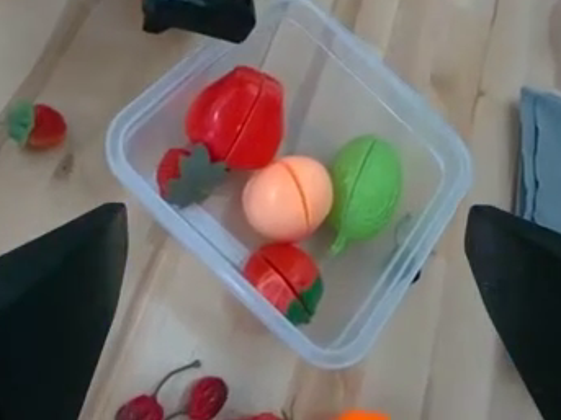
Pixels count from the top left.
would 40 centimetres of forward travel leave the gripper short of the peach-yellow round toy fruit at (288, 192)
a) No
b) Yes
a) No
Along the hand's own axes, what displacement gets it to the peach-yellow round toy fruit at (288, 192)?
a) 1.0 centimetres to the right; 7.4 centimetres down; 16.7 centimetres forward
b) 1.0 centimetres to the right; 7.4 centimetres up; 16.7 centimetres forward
a) 1.0 centimetres to the right; 7.4 centimetres down; 16.7 centimetres forward
